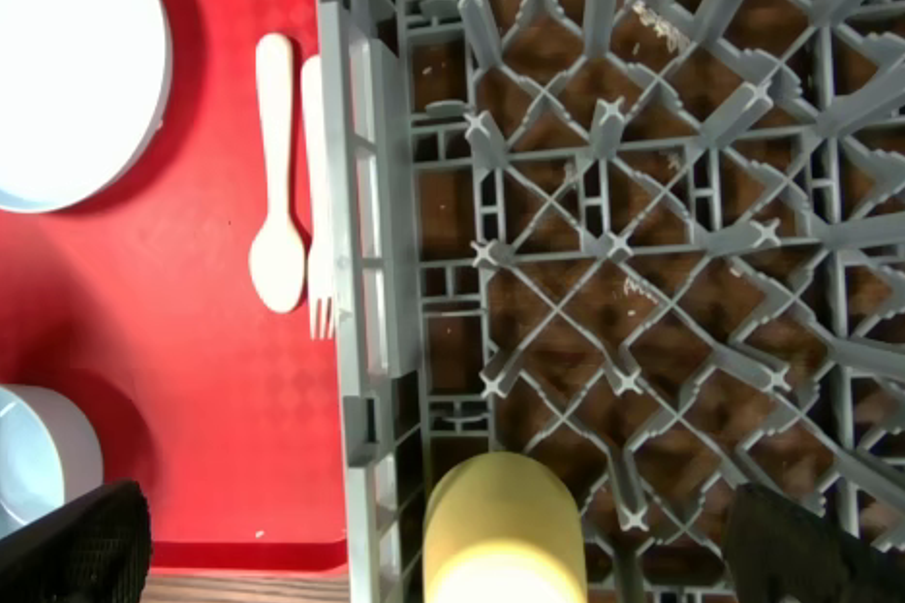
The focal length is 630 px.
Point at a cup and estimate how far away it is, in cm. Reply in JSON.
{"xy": [0, 450], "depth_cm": 40.7}
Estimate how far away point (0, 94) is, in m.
0.405
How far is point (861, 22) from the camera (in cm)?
29.2
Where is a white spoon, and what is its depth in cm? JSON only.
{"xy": [276, 254], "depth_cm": 36.0}
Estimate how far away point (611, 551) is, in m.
0.315
